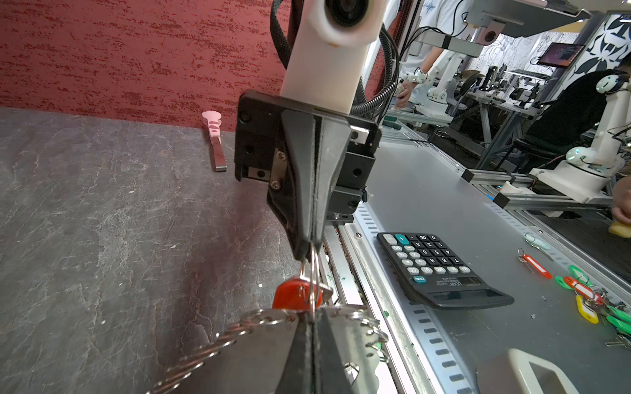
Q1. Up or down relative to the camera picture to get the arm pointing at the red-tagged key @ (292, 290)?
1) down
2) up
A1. 2

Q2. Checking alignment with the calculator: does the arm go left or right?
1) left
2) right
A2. 2

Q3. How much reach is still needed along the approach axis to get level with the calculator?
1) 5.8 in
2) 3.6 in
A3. 1

